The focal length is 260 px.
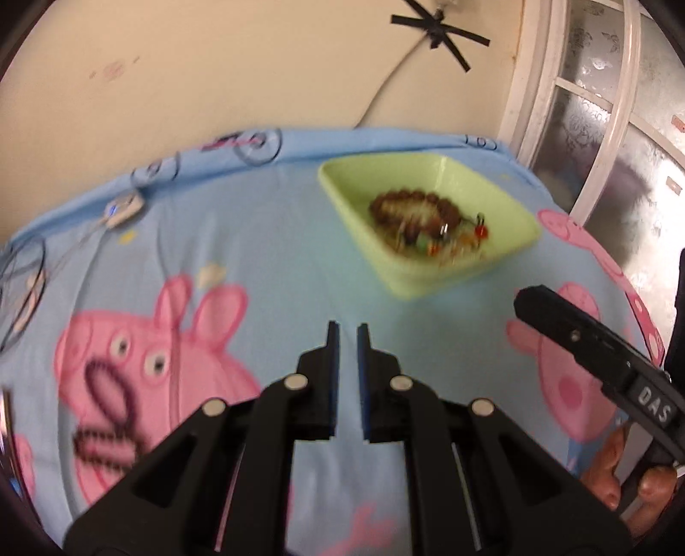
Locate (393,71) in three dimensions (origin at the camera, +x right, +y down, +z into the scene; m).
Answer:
(0.077, -0.326, 0.333)

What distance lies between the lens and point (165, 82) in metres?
0.22

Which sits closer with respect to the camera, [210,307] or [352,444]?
[352,444]

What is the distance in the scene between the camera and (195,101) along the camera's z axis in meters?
0.27

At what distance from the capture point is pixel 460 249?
23.2cm

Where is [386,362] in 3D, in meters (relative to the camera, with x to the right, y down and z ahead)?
(0.015, 0.033, 0.092)

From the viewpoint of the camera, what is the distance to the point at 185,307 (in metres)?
0.18

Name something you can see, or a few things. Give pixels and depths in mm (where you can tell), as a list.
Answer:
- cord (96, 226)
- light green tray (510, 210): 224 mm
- brown bead bracelet (411, 210)
- dark bead string (107, 411)

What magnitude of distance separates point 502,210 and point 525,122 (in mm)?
440

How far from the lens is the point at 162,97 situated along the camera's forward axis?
9.30 inches

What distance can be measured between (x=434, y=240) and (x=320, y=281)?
108 millimetres

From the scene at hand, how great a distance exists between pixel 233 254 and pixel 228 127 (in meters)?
0.23

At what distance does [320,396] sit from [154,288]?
196 mm

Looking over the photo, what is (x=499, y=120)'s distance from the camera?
0.46 meters

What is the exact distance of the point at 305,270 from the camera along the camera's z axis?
0.21 meters

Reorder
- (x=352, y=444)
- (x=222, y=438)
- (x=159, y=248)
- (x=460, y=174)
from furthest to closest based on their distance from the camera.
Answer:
(x=460, y=174) > (x=159, y=248) > (x=352, y=444) > (x=222, y=438)

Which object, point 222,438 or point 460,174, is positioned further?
point 460,174

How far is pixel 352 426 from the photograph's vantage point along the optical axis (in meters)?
0.13
